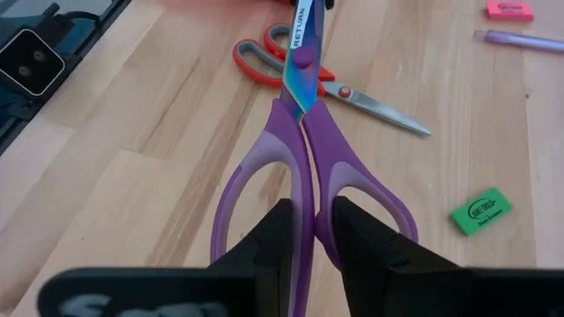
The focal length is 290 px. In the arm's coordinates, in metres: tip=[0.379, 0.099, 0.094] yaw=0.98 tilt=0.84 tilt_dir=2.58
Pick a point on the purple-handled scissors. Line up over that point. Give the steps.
Purple-handled scissors: at (278, 146)
Where the gripper would land: (310, 208)
Gap right in the image ≈ -0.011 m
Gap up in the image ≈ 0.022 m
Image right, in the arm's axes = (cos(yaw), sin(yaw)) = (cos(0.98), sin(0.98)) = (0.557, 0.830)
Image up, in the arm's axes = (-sin(yaw), cos(yaw)) = (-0.830, 0.557)
Move = gap right × image right + gap up × image up = -0.011 × (0.557, 0.830) + 0.022 × (-0.830, 0.557) = (-0.024, 0.003) m
Goal = tip + move = (0.379, 0.099) + (-0.024, 0.003) = (0.355, 0.102) m
Distance to move = √((-0.024)² + 0.003²) = 0.024 m
Already lined up (within 0.02 m)? 0.024 ≥ 0.02, so no
